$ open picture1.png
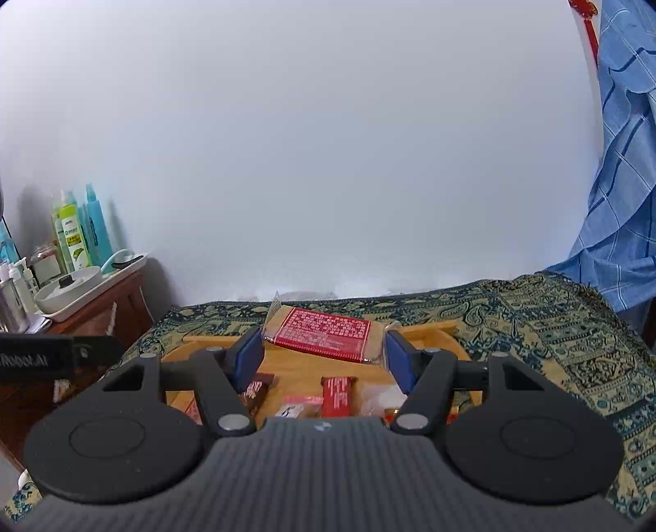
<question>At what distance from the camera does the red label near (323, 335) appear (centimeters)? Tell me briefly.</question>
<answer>14.6 cm.</answer>
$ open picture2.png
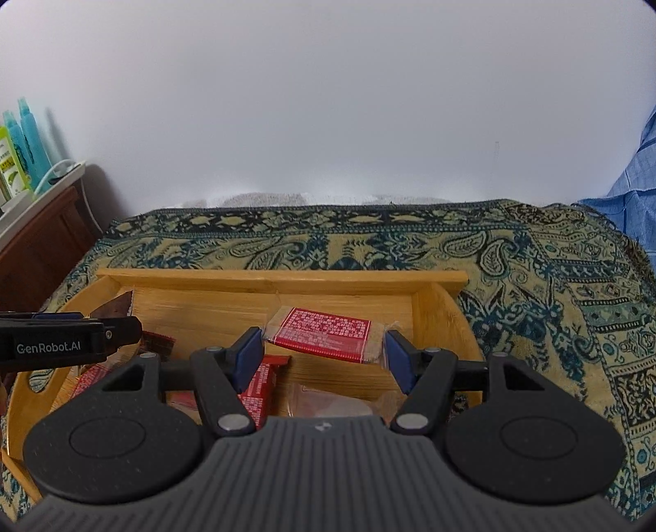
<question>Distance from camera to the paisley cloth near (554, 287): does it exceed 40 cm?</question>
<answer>Nope</answer>
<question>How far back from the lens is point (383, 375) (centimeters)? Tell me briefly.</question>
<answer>The depth is 18.1 cm.</answer>
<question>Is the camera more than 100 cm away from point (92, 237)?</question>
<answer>Nope</answer>
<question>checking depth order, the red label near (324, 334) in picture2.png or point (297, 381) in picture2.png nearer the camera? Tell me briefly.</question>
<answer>I'd say the red label near (324, 334) in picture2.png.</answer>
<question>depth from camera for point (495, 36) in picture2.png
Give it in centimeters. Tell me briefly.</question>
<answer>Its depth is about 25.1 cm.</answer>
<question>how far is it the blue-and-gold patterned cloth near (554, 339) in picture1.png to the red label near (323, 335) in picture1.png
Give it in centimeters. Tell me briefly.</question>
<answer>Estimated: 34.4 cm.</answer>
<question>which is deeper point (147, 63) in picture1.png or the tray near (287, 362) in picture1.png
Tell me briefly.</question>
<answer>I'd go with point (147, 63) in picture1.png.</answer>
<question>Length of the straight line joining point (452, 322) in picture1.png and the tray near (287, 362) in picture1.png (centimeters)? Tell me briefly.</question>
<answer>About 21.1 cm apart.</answer>
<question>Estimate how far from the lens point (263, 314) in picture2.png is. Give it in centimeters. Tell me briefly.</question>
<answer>Around 23.3 cm.</answer>
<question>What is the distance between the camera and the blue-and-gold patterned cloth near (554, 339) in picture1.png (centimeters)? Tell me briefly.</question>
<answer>Approximately 30.5 cm.</answer>
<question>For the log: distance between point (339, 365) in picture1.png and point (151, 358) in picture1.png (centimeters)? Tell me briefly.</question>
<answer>I get 29.0 cm.</answer>
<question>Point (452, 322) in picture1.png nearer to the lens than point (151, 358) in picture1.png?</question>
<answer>Nope</answer>
